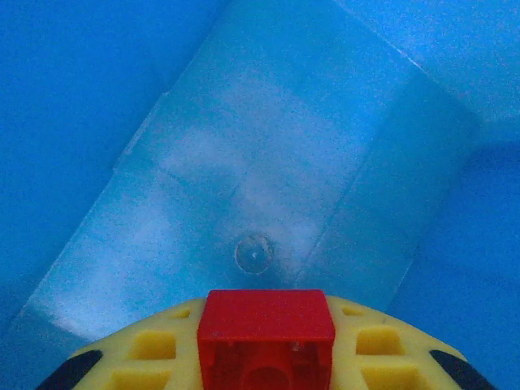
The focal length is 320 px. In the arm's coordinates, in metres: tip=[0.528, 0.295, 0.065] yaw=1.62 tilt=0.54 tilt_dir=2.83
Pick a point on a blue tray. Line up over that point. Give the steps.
Blue tray: pixel (268, 179)
Spot straight below the gripper: (264, 315)
Error right in the picture ≈ 0.009 m
Error up in the picture ≈ 0.044 m
Picture right, in the arm's axes = (cos(yaw), sin(yaw)) = (cos(1.62), sin(1.62)) = (-0.049, 0.999)
Picture up, in the arm's axes = (-sin(yaw), cos(yaw)) = (-0.999, -0.049)
Move = error right × picture right + error up × picture up = 0.009 × (-0.049, 0.999) + 0.044 × (-0.999, -0.049) = (-0.044, 0.007) m
Target = tip + move = (0.528, 0.295) + (-0.044, 0.007) = (0.484, 0.302) m
Distance to move = √((-0.044)² + 0.007²) = 0.045 m
Lined up already (within 0.02 m)? 0.045 ≥ 0.02, so no
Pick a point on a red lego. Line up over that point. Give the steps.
Red lego: pixel (267, 333)
Spot straight below the gripper: (264, 315)
Error right in the picture ≈ -0.006 m
Error up in the picture ≈ 0.006 m (measured in the arm's xy plane; from this camera angle, the point appears below the landing spot)
Picture right, in the arm's axes = (cos(yaw), sin(yaw)) = (cos(1.62), sin(1.62)) = (-0.049, 0.999)
Picture up, in the arm's axes = (-sin(yaw), cos(yaw)) = (-0.999, -0.049)
Move = error right × picture right + error up × picture up = -0.006 × (-0.049, 0.999) + 0.006 × (-0.999, -0.049) = (-0.006, -0.006) m
Target = tip + move = (0.528, 0.295) + (-0.006, -0.006) = (0.522, 0.289) m
Distance to move = √((-0.006)² + (-0.006)²) = 0.008 m
Lined up already (within 0.02 m)? 0.008 < 0.02, so yes
